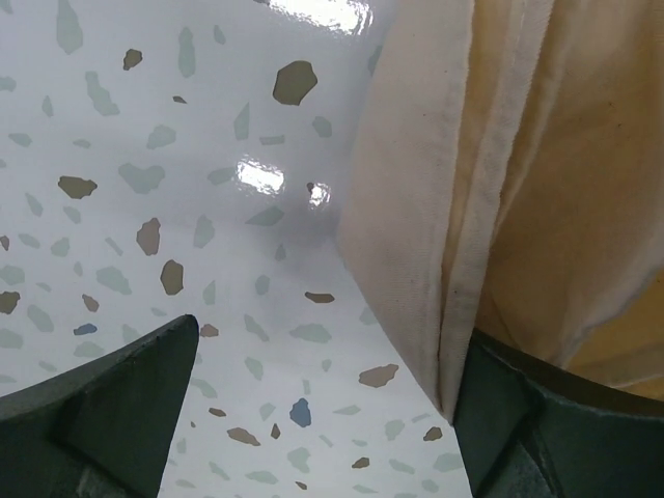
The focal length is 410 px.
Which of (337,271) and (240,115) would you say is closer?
(240,115)

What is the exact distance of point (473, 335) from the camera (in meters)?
0.116

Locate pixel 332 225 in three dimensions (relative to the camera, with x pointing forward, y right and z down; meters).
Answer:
(0.179, -0.003, -0.012)

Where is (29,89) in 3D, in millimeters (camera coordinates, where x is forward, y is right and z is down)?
(172, -133, -70)

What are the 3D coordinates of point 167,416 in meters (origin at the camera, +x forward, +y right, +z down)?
(0.119, -0.051, 0.049)

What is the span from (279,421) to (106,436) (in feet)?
0.517

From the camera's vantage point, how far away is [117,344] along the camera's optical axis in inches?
8.91

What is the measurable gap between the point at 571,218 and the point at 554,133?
0.035m

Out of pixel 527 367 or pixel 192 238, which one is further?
pixel 192 238

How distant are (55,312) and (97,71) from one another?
5.34 inches

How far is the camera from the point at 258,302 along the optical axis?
20.1 cm

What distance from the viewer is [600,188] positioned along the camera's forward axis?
15.8 cm

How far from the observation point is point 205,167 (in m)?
0.176

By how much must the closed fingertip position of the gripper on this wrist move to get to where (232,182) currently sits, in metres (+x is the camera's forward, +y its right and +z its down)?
(0.029, -0.038, -0.055)

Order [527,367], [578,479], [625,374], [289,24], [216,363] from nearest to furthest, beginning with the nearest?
[578,479], [527,367], [289,24], [625,374], [216,363]

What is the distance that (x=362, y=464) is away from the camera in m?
0.238

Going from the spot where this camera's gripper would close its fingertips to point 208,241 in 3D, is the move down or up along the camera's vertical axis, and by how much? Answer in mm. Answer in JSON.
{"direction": "up", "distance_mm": 30}

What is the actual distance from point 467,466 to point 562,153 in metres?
0.120

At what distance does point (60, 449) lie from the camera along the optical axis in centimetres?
7.3

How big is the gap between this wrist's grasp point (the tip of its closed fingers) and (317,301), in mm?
48

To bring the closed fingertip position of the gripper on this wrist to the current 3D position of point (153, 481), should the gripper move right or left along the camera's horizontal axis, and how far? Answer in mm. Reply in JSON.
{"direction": "left", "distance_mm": 43}

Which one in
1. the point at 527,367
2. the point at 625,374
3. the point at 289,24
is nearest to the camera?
the point at 527,367

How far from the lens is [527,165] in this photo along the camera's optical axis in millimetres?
160

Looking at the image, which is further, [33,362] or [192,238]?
[33,362]

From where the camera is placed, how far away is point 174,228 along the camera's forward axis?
0.625ft

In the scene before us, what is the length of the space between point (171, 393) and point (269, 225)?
0.276ft
